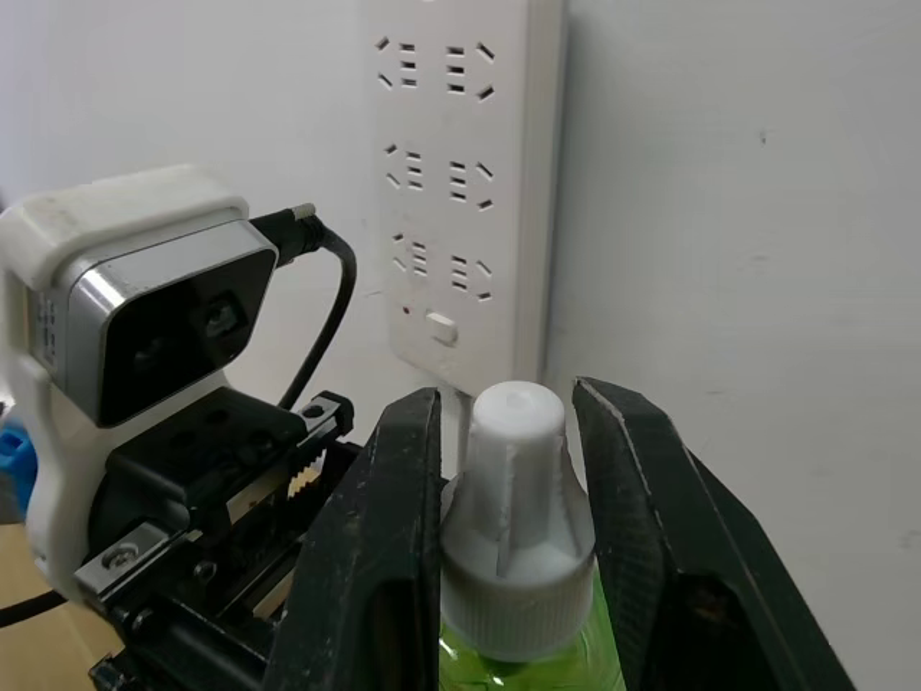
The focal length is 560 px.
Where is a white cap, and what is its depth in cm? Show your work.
Position in the image: (515, 524)
Endpoints: (517, 382), (517, 661)
Size in pixels = 661 - 382 = 279 px
Real size ≈ 4.6 cm
Depth = focal length × real size / size in pixels = 560 × 4.6 / 279 = 9.2 cm
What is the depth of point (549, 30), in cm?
19.0
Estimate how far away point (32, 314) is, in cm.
10.9
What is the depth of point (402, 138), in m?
0.240
